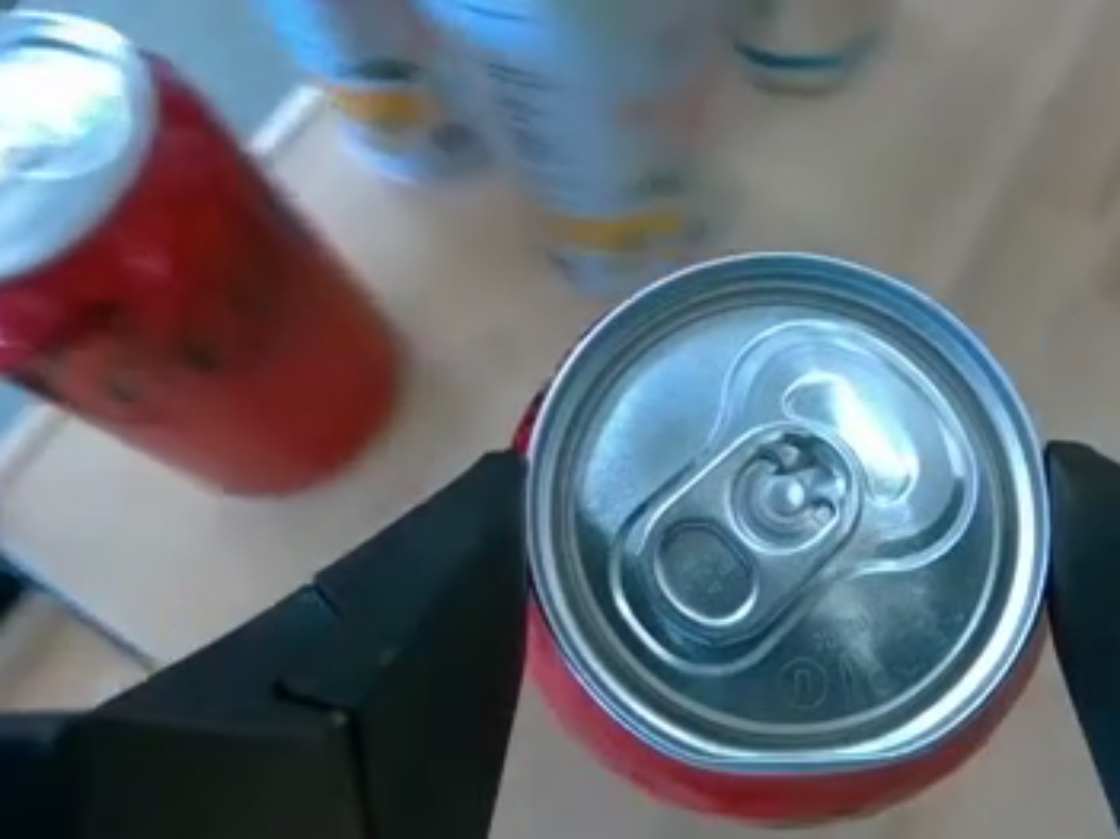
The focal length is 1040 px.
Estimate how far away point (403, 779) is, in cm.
6.6
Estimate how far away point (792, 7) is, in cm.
27.5
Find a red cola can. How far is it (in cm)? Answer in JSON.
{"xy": [792, 508], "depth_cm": 10.1}
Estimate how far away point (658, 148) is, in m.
0.22
